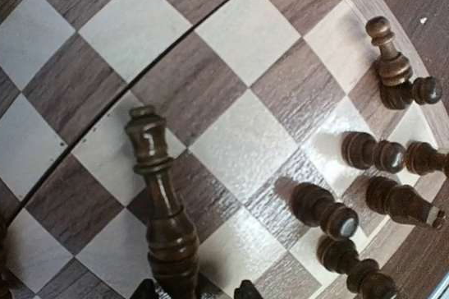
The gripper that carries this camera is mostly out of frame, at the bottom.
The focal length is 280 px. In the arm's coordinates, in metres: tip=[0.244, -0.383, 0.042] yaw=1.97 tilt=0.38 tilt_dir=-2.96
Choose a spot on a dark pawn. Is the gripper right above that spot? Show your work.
Dark pawn: at (377, 288)
Going straight down, the gripper lands at: (197, 292)
Gap right in the image ≈ 0.058 m
Gap up in the image ≈ 0.008 m
Image right, in the arm's axes = (cos(yaw), sin(yaw)) = (cos(1.97), sin(1.97)) = (-0.389, 0.921)
Image up, in the arm's axes = (-sin(yaw), cos(yaw)) = (-0.921, -0.389)
Move = gap right × image right + gap up × image up = 0.058 × (-0.389, 0.921) + 0.008 × (-0.921, -0.389) = (-0.030, 0.050) m
Target = tip + move = (0.244, -0.383) + (-0.030, 0.050) = (0.214, -0.333) m
Length of the move = √((-0.030)² + 0.050²) = 0.058 m
Lined up (within 0.02 m)? 0.058 ≥ 0.02, so no
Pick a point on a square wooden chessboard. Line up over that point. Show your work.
Square wooden chessboard: at (220, 34)
Going straight down, the gripper lands at: (197, 292)
Gap right in the image ≈ 0.009 m
Gap up in the image ≈ 0.093 m
Image right, in the arm's axes = (cos(yaw), sin(yaw)) = (cos(1.97), sin(1.97)) = (-0.389, 0.921)
Image up, in the arm's axes = (-sin(yaw), cos(yaw)) = (-0.921, -0.389)
Move = gap right × image right + gap up × image up = 0.009 × (-0.389, 0.921) + 0.093 × (-0.921, -0.389) = (-0.089, -0.028) m
Target = tip + move = (0.244, -0.383) + (-0.089, -0.028) = (0.155, -0.411) m
Length of the move = √((-0.089)² + (-0.028)²) = 0.093 m
Lined up to begin with (within 0.02 m)? 0.093 ≥ 0.02, so no
